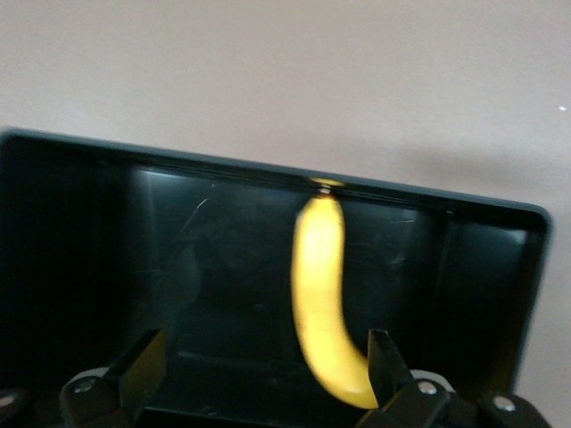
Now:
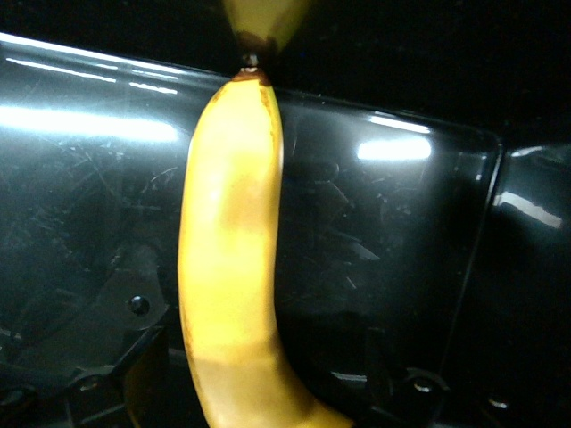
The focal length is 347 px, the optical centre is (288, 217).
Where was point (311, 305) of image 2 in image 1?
[356, 303]
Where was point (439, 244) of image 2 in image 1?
[423, 268]
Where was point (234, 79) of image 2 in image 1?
[318, 197]
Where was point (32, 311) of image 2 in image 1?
[205, 314]
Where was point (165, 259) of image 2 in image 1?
[277, 282]
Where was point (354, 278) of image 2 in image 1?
[379, 288]
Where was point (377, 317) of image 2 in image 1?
[392, 309]
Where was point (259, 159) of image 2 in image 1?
[335, 236]
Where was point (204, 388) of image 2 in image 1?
[312, 344]
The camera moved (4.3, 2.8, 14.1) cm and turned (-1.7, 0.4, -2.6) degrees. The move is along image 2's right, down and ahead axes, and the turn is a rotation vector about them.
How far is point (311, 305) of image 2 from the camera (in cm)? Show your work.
Same point in image 1: (356, 303)
Lens distortion: small
Corrected for the turn = (356, 303) rotated by (1.7, -0.4, 2.6) degrees = (349, 295)
Disparity in x = 349 - 311 = 38 px
Pixels from centre = 349 - 288 = 61 px
Depth = (focal length * move right - pixels from centre * move ahead) / disparity = (347 * 4.3 - 61 * 14.1) / 38 = (1492.1 - 860.1) / 38 = 632 / 38 = 16.6 cm
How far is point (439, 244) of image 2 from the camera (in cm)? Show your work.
Same point in image 1: (423, 268)
Lens distortion: small
Corrected for the turn = (423, 268) rotated by (1.7, -0.4, 2.6) degrees = (417, 263)
Disparity in x = 417 - 439 = -22 px
Pixels from centre = 417 - 288 = 129 px
Depth = (focal length * move right - pixels from centre * move ahead) / disparity = (347 * 4.3 - 129 * 14.1) / (-22) = (1492.1 - 1818.9) / (-22) = -326.8 / (-22) = 14.9 cm
